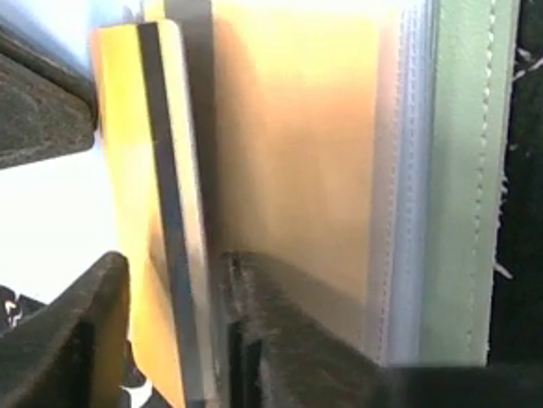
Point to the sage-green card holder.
x=462, y=101

